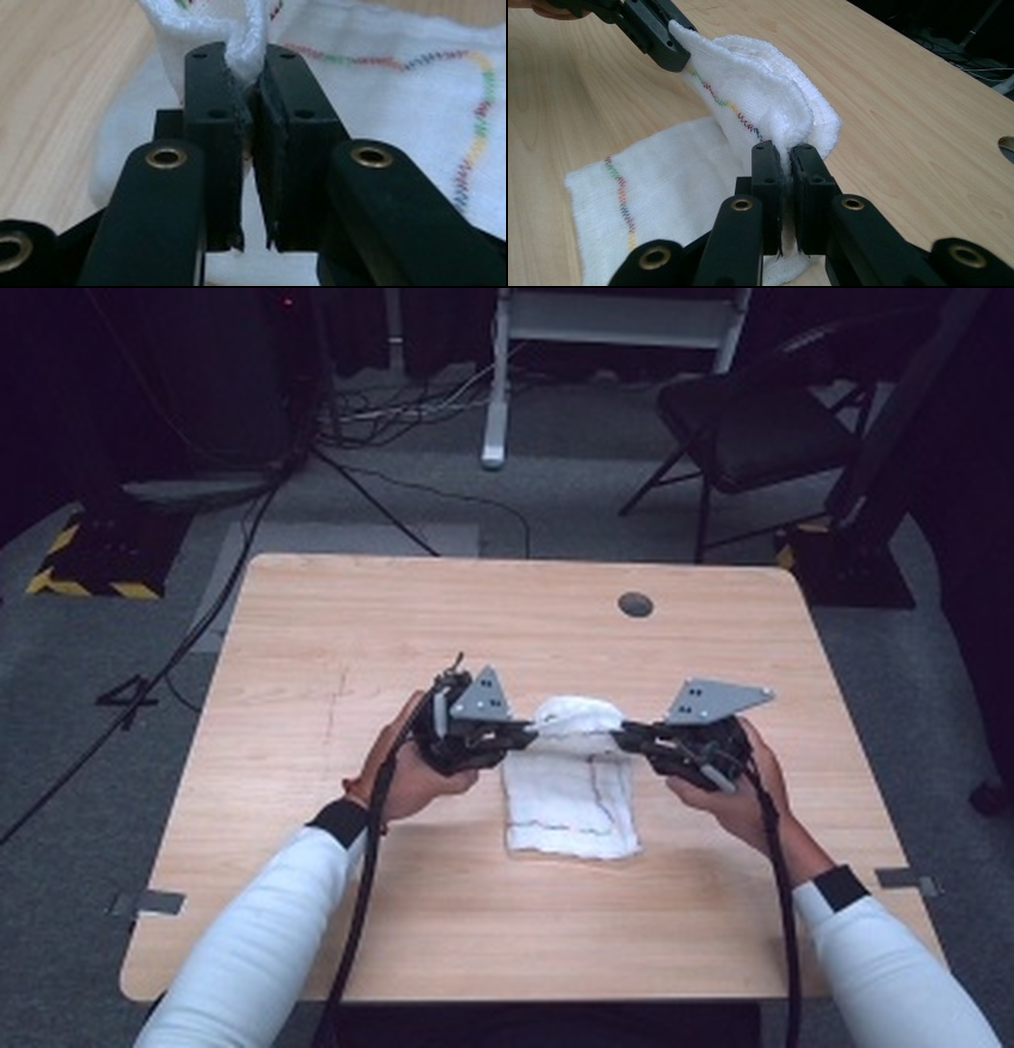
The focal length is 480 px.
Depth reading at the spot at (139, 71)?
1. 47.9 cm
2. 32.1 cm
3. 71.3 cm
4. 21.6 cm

4

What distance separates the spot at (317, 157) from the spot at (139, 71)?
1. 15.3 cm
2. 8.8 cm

1

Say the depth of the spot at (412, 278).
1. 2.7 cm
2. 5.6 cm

2

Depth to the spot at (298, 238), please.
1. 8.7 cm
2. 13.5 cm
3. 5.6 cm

1

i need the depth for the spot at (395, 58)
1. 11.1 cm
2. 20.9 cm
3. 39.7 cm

2

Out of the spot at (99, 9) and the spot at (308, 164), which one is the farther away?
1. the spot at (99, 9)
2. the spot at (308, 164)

1

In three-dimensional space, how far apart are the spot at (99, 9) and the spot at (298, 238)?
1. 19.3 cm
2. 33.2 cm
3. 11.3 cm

1

